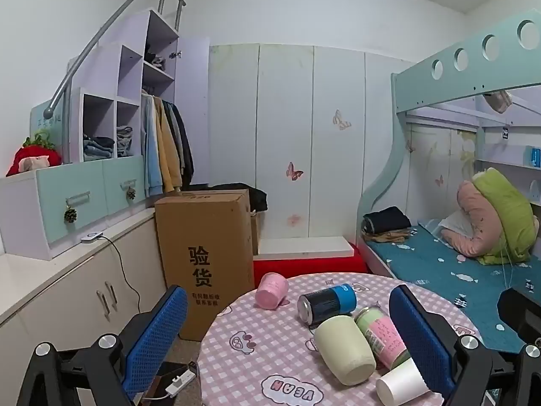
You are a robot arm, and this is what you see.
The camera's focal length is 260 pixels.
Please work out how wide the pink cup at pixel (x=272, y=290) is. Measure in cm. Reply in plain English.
The width of the pink cup at pixel (x=272, y=290) is 6.7cm.

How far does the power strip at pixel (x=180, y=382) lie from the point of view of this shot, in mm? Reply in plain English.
Seen from the camera, the power strip at pixel (x=180, y=382) lies at a depth of 988mm.

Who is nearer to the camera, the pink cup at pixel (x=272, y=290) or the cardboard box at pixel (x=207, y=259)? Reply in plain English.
Of the pink cup at pixel (x=272, y=290) and the cardboard box at pixel (x=207, y=259), the camera is closer to the pink cup.

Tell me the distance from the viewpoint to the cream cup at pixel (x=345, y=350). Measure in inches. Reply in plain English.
The cream cup at pixel (x=345, y=350) appears at a camera distance of 13.5in.

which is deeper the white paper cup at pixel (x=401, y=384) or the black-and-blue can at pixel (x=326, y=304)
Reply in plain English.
Of the pair the white paper cup at pixel (x=401, y=384) and the black-and-blue can at pixel (x=326, y=304), the one farther out is the black-and-blue can.

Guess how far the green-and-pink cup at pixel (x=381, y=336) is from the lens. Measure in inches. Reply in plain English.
The green-and-pink cup at pixel (x=381, y=336) lies at roughly 14.7in from the camera.

